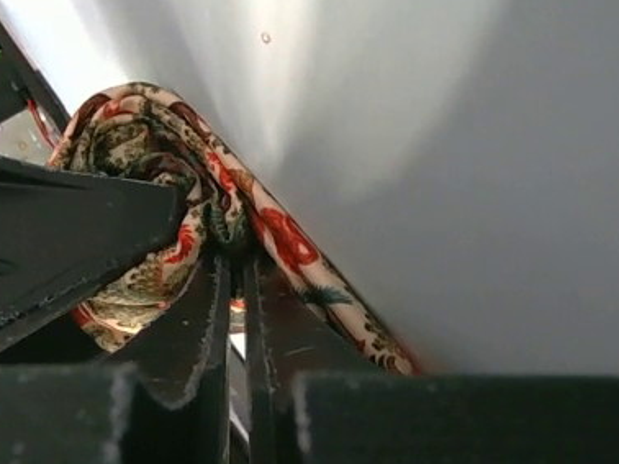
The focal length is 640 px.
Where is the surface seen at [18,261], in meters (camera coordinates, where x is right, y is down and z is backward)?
(-0.062, 0.006, -0.128)

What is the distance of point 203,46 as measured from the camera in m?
0.116

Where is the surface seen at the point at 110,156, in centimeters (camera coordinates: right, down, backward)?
(-4.8, -1.8, -14.7)

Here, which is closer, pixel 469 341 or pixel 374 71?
pixel 374 71

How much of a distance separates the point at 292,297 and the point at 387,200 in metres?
0.028

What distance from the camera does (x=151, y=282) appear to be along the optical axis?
13.6 cm

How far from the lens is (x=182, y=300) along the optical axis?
0.105 m

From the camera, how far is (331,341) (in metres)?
0.090

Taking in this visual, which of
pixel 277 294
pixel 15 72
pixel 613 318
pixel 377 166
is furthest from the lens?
pixel 15 72

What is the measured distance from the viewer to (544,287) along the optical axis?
7.1 cm

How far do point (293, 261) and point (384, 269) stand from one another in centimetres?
2.4

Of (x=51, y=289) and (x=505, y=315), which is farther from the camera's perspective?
(x=51, y=289)

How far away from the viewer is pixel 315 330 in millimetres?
94

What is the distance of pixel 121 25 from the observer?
6.28 inches

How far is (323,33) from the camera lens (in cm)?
7.7

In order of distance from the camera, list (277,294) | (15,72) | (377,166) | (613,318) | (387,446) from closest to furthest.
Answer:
(387,446), (613,318), (377,166), (277,294), (15,72)

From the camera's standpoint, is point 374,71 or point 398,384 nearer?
point 398,384

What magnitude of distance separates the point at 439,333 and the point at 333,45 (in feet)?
0.158

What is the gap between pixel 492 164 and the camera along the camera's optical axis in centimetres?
6.6

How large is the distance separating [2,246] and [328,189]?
2.88 inches

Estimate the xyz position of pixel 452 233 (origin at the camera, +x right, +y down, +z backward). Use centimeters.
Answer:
(1.7, 0.0, -8.0)

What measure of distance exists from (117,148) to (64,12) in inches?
4.30

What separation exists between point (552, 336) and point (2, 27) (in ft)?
1.829
